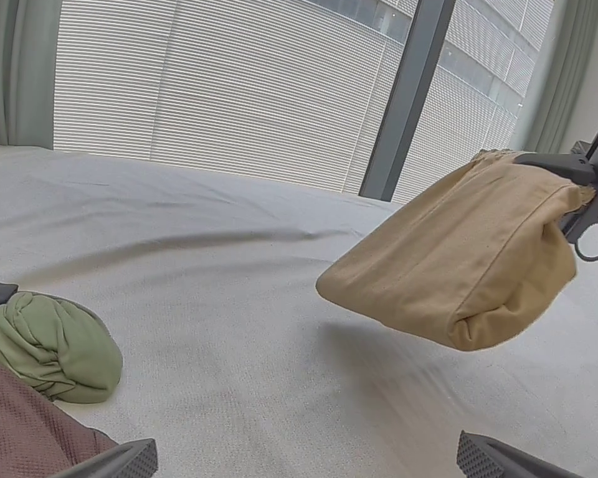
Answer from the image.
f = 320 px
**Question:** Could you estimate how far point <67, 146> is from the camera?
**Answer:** 985 millimeters.

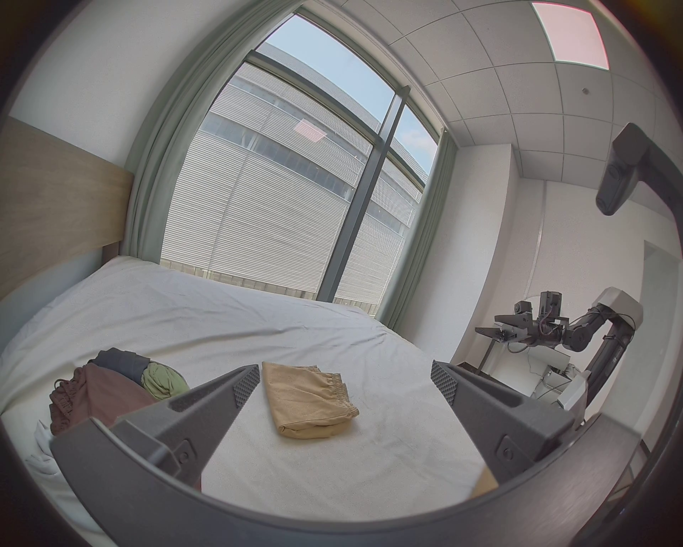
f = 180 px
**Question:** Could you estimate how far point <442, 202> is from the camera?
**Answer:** 2112 millimeters.

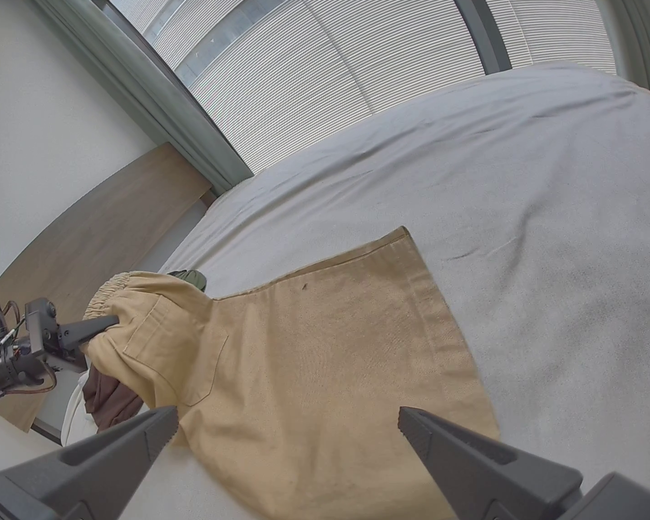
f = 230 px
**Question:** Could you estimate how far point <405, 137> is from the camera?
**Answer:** 537 millimeters.

